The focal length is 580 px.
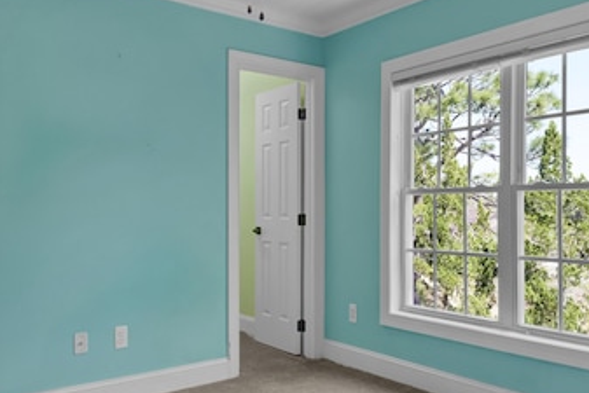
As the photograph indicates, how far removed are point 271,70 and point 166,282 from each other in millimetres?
1680

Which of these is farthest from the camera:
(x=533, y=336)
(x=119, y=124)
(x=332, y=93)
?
(x=332, y=93)

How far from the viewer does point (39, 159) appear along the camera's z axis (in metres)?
3.31

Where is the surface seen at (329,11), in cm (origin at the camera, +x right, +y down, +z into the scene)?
(26, -133, 424)

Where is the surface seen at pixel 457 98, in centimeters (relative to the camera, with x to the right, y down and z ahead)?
(102, -61, 362)

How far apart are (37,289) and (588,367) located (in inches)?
115

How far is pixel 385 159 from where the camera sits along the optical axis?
3931 mm

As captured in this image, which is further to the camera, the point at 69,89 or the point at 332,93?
the point at 332,93

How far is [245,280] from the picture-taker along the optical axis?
546 centimetres

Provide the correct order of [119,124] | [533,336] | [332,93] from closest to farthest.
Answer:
[533,336], [119,124], [332,93]

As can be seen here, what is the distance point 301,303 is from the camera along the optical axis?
179 inches

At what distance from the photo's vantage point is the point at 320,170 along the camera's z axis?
4500 millimetres

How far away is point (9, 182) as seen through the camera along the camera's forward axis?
3.20 m

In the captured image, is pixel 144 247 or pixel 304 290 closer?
pixel 144 247

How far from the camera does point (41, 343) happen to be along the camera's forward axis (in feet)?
10.7

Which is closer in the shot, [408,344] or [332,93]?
[408,344]

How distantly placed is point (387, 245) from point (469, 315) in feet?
2.40

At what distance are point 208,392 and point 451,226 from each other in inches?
73.4

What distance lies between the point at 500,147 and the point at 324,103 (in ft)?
5.35

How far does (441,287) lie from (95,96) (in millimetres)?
2415

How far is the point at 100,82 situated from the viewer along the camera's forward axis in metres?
3.53

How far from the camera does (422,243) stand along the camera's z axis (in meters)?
3.82

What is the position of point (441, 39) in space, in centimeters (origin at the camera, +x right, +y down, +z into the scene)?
(92, -97, 359)
